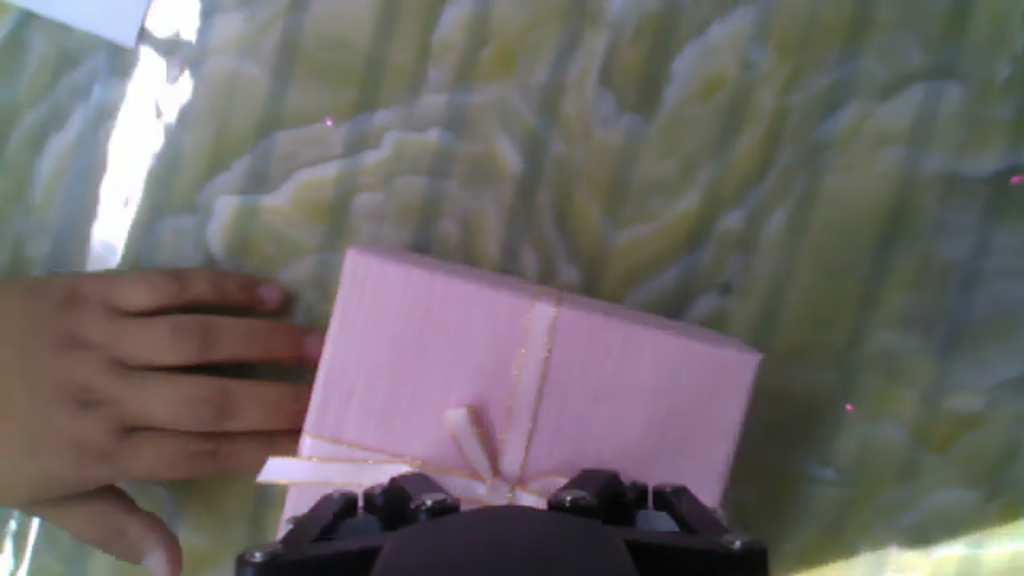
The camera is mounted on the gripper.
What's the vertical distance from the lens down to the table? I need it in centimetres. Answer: roughly 33.2 centimetres
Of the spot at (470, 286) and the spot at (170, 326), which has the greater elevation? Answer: the spot at (470, 286)
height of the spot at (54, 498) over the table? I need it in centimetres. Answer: roughly 5.3 centimetres
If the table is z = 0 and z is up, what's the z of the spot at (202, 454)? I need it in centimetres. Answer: roughly 5.2 centimetres
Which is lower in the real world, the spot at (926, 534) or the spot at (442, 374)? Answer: the spot at (926, 534)
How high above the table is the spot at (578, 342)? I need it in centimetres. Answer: roughly 8.0 centimetres
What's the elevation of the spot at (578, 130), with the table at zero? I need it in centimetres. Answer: roughly 0.0 centimetres
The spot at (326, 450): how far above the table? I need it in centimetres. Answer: roughly 8.3 centimetres
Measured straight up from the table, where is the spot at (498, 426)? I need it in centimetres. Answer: roughly 8.2 centimetres
